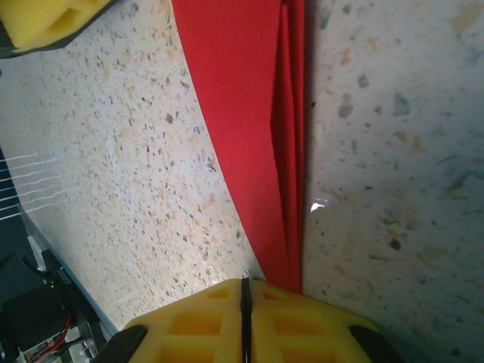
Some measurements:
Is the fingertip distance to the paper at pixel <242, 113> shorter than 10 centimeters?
Yep.

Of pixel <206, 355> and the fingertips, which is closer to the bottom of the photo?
Pixel <206, 355>.

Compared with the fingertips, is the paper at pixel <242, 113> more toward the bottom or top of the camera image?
Top.

